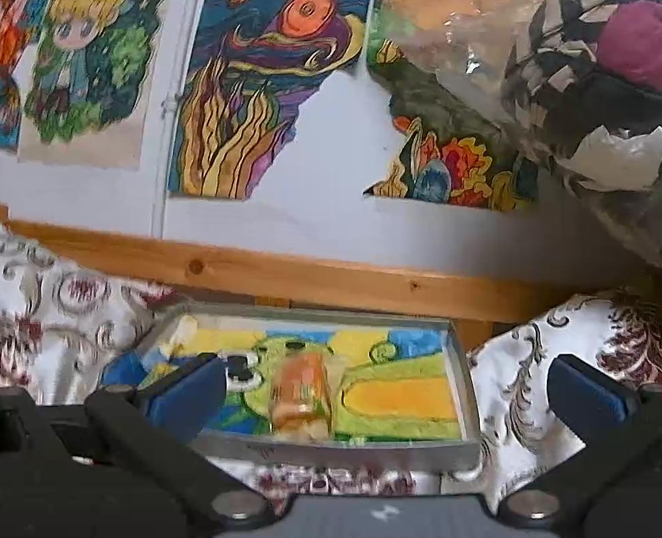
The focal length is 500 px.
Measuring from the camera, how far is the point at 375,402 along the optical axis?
504 millimetres

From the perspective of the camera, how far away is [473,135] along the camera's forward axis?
657mm

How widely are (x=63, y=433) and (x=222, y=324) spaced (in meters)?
0.575

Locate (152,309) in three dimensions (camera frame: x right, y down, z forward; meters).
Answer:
(-0.227, 0.053, 0.610)

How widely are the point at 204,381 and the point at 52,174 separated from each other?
0.773 meters

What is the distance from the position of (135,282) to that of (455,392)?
1.376ft

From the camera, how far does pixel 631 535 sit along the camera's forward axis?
0.141 feet

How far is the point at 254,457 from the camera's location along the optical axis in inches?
15.94

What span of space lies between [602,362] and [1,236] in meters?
0.678

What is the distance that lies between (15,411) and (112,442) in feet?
0.070

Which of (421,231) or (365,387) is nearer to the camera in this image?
(365,387)

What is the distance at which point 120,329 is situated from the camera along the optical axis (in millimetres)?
537

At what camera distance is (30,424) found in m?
0.073

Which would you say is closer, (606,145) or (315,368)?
(606,145)

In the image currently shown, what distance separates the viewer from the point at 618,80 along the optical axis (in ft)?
1.134

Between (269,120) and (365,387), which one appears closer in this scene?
(365,387)

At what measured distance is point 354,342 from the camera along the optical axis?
2.008ft

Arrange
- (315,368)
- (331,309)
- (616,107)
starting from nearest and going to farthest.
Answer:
(616,107)
(315,368)
(331,309)

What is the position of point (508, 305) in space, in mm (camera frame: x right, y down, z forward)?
(224, 49, 610)

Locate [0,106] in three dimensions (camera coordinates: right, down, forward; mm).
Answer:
(-609, -276, 731)

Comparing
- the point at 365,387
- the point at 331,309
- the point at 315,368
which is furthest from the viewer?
the point at 331,309

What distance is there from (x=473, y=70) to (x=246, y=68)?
0.349 m

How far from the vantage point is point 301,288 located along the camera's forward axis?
639mm
